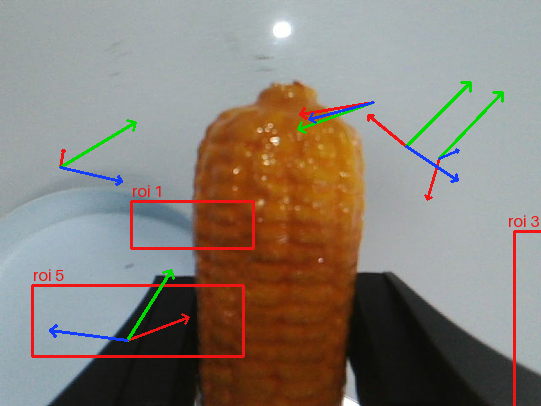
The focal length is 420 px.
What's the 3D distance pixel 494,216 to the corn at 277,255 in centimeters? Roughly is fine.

19 centimeters

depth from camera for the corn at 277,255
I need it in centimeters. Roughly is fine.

8 centimeters

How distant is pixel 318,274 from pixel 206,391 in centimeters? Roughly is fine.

4 centimeters

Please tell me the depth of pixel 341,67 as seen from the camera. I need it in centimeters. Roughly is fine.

24 centimeters

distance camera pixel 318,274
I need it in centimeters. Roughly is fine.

9 centimeters

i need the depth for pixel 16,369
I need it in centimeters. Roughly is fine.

23 centimeters

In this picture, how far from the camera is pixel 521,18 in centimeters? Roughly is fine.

24 centimeters

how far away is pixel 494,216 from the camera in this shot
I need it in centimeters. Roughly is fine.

23 centimeters

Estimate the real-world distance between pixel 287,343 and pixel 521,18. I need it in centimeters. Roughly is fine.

24 centimeters

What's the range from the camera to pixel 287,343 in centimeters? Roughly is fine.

9 centimeters

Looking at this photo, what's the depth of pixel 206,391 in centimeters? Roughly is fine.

10 centimeters

